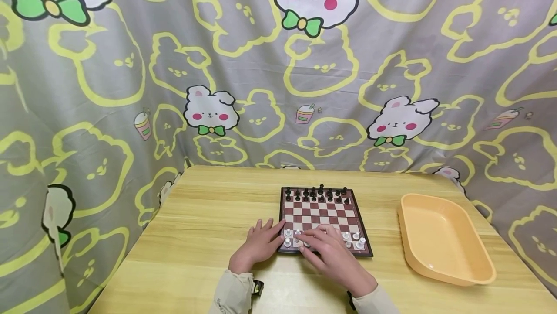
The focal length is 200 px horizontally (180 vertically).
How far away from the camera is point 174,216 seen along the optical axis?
2.035 feet

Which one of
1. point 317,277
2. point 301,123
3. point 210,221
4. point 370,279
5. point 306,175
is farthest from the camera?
point 306,175

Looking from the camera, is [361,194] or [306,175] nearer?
[361,194]

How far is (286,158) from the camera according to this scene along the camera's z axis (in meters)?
0.761

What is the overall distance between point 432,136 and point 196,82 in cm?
76.8

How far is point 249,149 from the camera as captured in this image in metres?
0.740

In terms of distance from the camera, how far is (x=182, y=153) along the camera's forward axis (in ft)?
2.512

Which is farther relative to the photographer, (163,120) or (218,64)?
(163,120)

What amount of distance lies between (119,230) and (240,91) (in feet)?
1.640

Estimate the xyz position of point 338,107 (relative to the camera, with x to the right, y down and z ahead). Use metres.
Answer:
(0.182, -0.171, 0.620)

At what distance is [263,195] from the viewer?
67.1 centimetres

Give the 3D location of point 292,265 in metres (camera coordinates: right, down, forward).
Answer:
(0.035, 0.295, 0.501)

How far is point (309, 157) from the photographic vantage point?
0.757m

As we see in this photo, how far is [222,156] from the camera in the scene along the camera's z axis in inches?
30.61

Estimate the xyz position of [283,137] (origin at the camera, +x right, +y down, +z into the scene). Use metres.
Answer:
(0.016, -0.079, 0.710)

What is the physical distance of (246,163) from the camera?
0.802 m

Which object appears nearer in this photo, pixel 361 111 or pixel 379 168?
pixel 361 111

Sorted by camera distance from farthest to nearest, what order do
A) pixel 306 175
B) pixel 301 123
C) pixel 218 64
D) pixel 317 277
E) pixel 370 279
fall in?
1. pixel 306 175
2. pixel 301 123
3. pixel 218 64
4. pixel 317 277
5. pixel 370 279

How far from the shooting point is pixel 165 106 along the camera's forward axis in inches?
24.69

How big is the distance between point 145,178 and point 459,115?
92.7 centimetres

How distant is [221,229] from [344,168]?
0.499 meters

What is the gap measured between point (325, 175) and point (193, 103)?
20.78 inches

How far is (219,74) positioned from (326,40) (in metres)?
0.300
